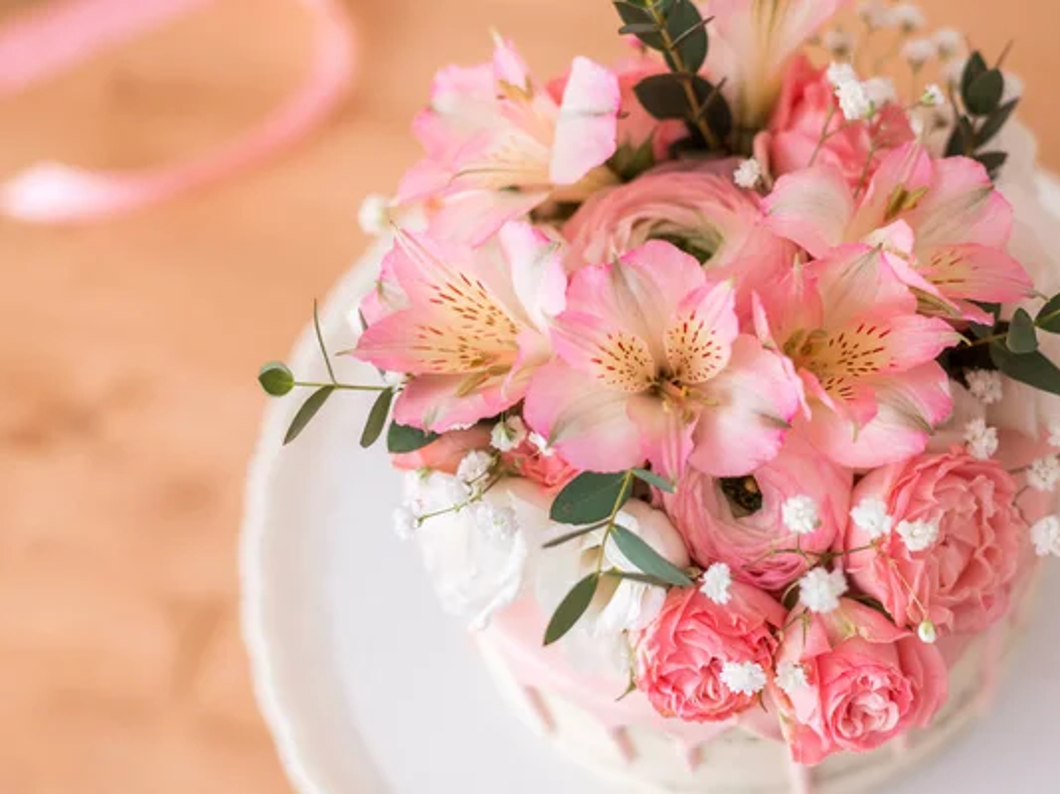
the pink alstroemeria flower near (659,373) z distance from camera: 0.472 m
the eucalyptus sprig near (601,516) depth estimate: 0.480 m
the green leaf near (1033,371) distance from lens: 0.508 m
the surface at (452,580) camera range: 0.535 m
the surface at (816,665) camera range: 0.500 m
